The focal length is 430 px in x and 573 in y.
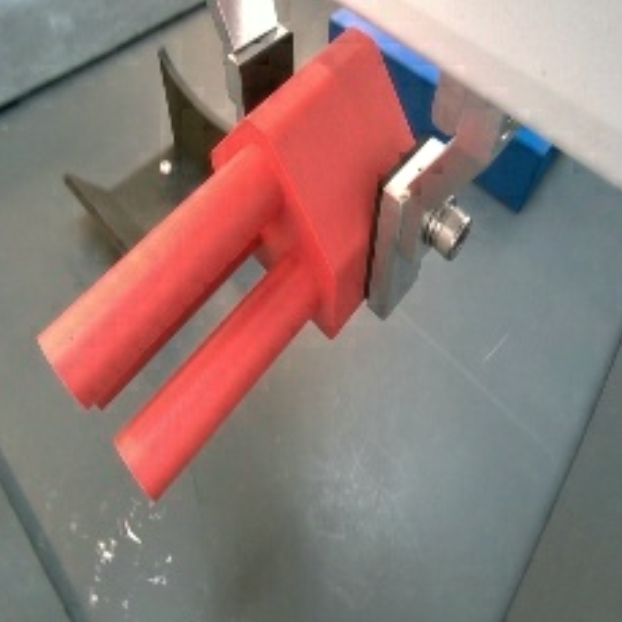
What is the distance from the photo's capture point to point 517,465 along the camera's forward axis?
0.274 meters

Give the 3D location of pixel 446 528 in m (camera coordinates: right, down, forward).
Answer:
(0.081, 0.097, 0.254)

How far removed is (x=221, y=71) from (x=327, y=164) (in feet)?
1.311

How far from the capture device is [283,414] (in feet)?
0.925

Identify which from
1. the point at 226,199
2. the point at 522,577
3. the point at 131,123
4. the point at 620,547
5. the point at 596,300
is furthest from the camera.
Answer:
the point at 131,123

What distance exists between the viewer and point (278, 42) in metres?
0.139

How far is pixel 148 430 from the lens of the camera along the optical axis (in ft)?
0.341

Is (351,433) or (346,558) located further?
(351,433)

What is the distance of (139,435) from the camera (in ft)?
0.339

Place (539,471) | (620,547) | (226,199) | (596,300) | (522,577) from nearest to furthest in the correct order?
(226,199)
(620,547)
(522,577)
(539,471)
(596,300)

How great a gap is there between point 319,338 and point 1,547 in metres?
0.207

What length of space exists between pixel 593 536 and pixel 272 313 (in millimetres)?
217

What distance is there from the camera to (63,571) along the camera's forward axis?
23.3 cm

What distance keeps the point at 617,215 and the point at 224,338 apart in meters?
0.412

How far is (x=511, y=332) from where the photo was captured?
0.321m

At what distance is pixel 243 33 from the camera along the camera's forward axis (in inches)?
5.24

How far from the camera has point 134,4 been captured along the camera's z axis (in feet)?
1.544

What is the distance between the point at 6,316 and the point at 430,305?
1.039 ft

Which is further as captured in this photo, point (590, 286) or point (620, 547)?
point (590, 286)

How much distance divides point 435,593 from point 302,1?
0.523 m

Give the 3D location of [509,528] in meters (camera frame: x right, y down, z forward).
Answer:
(0.119, 0.098, 0.256)

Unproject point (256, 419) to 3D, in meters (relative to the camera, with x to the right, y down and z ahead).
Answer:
(-0.036, 0.054, 0.279)

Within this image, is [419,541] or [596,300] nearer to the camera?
[419,541]
